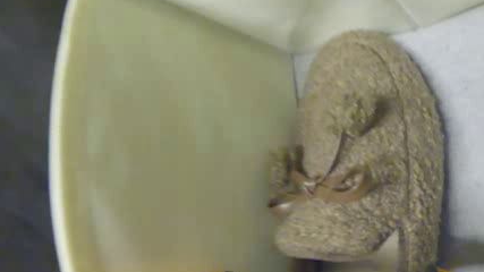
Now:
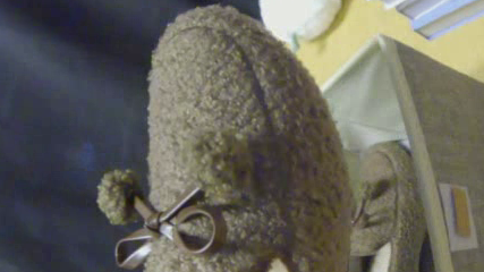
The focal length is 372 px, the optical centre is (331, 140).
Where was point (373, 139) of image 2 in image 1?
[354, 22]
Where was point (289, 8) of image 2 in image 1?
out of view
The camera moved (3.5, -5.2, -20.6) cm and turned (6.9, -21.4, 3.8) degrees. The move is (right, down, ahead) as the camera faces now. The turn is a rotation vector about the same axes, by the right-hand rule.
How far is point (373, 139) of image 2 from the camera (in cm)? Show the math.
Same point in image 1: (354, 22)
Lens distortion: too large to triangulate
Estimated depth ≈ 38.7 cm
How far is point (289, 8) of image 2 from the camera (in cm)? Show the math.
Same point in image 1: out of view, so can't triangulate
Estimated depth ≈ 53.7 cm
